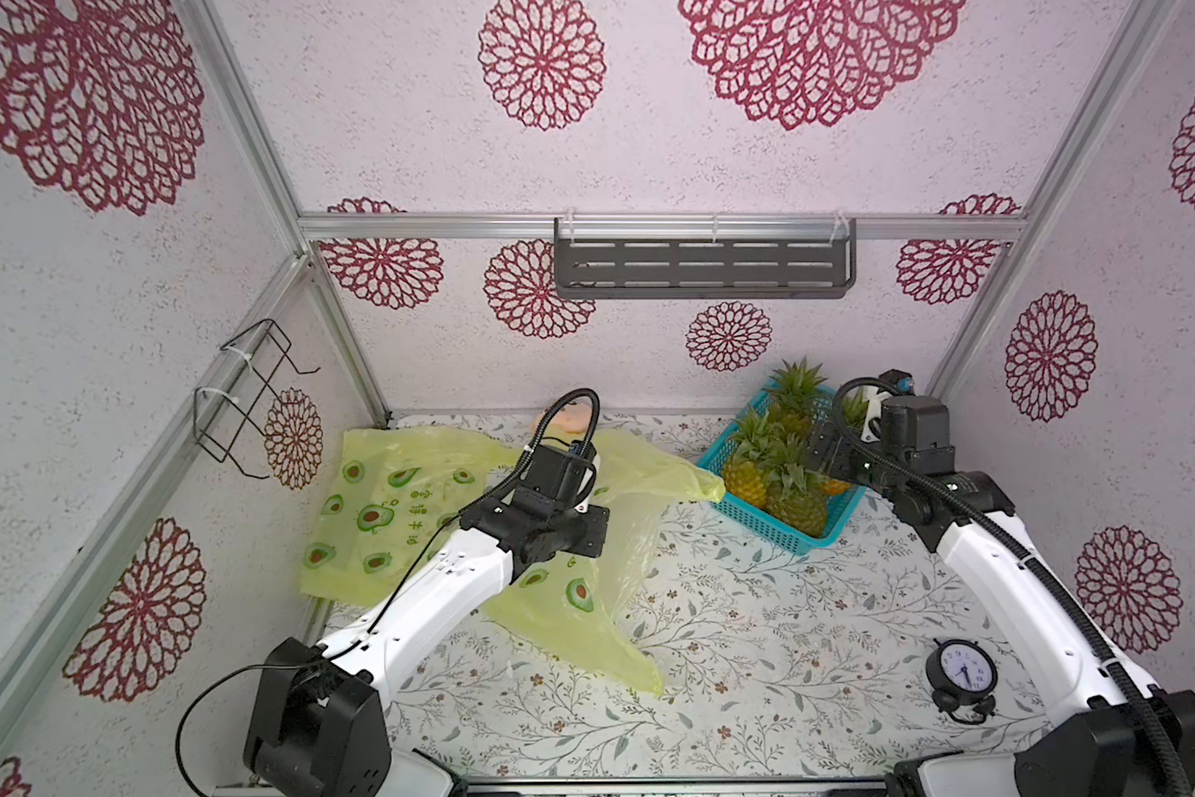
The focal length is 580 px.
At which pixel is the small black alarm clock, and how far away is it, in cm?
(959, 674), 85.8 cm
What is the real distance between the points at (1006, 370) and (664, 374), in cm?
63.4
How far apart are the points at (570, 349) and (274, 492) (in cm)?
58.0
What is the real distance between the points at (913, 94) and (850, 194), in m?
0.150
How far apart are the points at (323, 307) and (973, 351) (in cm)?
122.2
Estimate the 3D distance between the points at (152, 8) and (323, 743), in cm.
85.7
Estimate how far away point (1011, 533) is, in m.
0.518
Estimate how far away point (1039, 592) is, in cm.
47.7
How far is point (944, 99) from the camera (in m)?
0.824
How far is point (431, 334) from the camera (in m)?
1.128
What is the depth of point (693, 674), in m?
0.888
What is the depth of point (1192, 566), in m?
0.701
